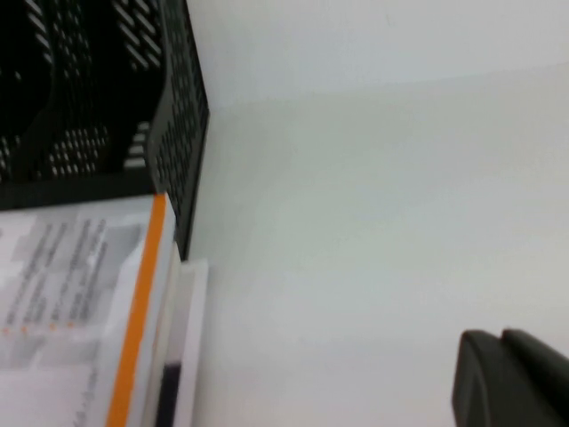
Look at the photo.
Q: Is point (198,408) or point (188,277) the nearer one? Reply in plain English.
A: Going with point (198,408).
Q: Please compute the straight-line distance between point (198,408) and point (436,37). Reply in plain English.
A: About 437 millimeters apart.
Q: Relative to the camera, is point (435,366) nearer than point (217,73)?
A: yes
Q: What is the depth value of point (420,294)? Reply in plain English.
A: 346 millimeters from the camera.
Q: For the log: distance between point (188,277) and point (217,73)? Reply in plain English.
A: Around 291 millimeters.
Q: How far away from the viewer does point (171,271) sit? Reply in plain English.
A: Around 332 millimeters.
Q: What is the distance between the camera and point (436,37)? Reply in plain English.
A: 551 millimeters or so.
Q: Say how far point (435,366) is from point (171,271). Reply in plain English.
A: Around 165 millimeters, point to point.
